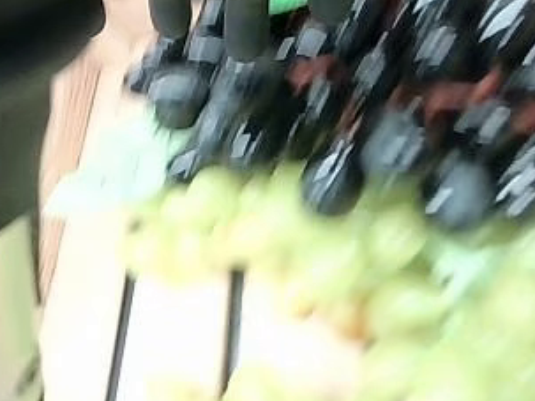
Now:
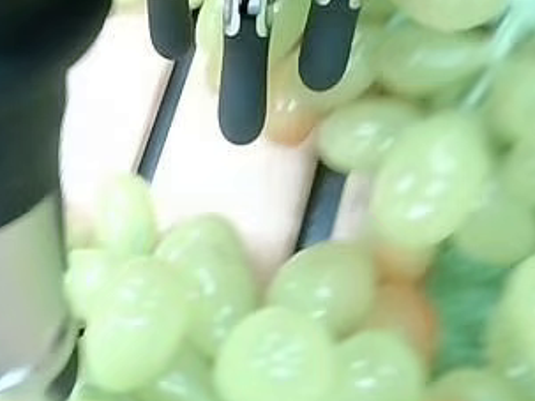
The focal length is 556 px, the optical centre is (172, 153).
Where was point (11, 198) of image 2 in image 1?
on the gripper
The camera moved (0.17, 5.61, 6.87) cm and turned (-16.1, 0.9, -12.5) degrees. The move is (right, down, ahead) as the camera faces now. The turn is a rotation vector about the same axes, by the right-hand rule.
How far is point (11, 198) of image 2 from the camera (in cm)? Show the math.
Match in image 1: it moves with the camera, so can't triangulate
Depth: about 6.2 cm
